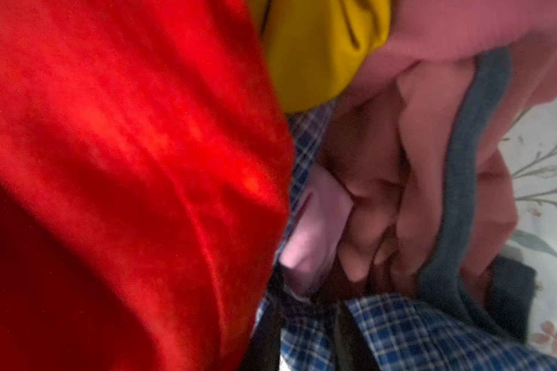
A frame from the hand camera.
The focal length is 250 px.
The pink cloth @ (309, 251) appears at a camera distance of 4.2in.
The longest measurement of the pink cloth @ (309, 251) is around 2.1in.
